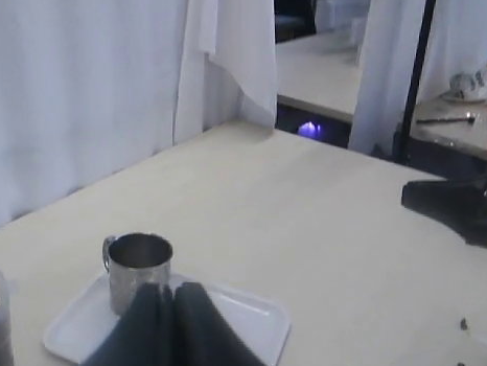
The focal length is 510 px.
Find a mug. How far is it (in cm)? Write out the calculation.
Pixel: (135, 258)
Endpoints: (109, 277), (169, 266)
Span in the image = √((169 - 109)² + (277 - 266)²) = 61 px
Physical span ≈ 7.6 cm
Distance = focal length × physical span / span in the image = 510 × 7.6 / 61 = 63.5 cm
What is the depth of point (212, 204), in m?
0.889
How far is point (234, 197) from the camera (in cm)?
91.1
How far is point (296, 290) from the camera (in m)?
0.685
